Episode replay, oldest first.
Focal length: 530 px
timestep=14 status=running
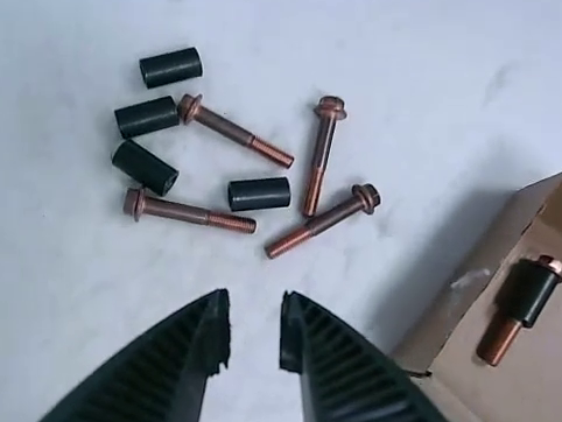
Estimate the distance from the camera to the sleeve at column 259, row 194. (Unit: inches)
around 11.8 inches
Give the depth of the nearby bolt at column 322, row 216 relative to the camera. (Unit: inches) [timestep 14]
around 12.2 inches
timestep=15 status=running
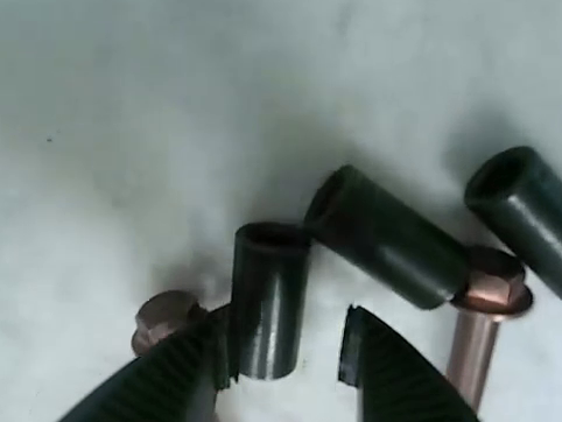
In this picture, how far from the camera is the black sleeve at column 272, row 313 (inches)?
around 5.1 inches
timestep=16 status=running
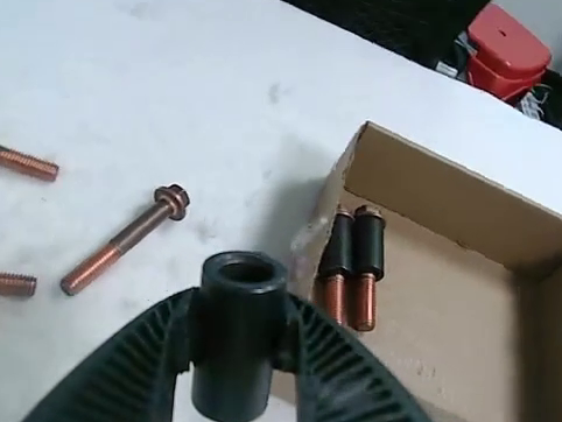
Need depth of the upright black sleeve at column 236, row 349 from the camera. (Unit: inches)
around 4.6 inches
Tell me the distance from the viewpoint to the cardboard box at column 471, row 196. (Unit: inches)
around 11.8 inches
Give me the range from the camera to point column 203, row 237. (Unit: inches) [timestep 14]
around 12.0 inches
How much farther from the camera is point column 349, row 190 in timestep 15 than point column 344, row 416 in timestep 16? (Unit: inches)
1.4 inches
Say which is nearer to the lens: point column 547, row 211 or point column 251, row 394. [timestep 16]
point column 251, row 394
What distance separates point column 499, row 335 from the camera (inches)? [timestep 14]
around 12.4 inches
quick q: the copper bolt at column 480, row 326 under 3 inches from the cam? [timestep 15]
no
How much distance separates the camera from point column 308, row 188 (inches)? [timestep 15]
around 5.3 inches
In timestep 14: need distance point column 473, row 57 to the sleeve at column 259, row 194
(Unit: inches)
around 7.0 inches
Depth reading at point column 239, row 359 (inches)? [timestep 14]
around 11.6 inches
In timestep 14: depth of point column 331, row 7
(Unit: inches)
around 13.9 inches
